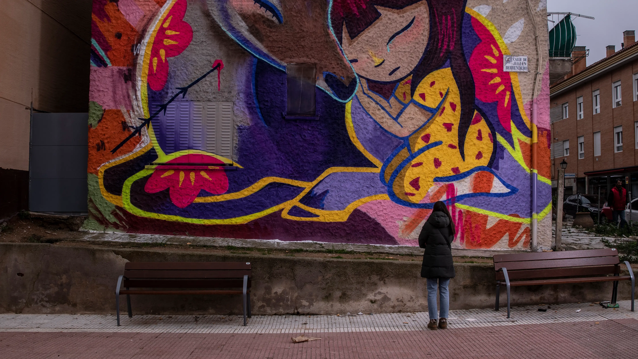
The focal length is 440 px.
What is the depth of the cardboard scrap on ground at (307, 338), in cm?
514.8
